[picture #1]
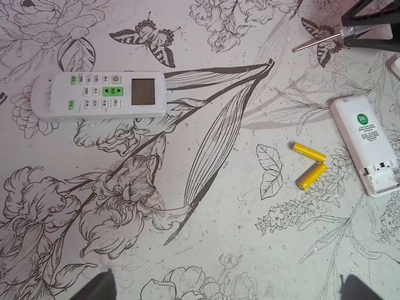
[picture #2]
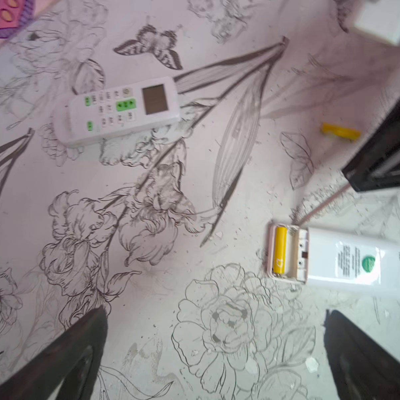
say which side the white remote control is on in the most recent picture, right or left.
left
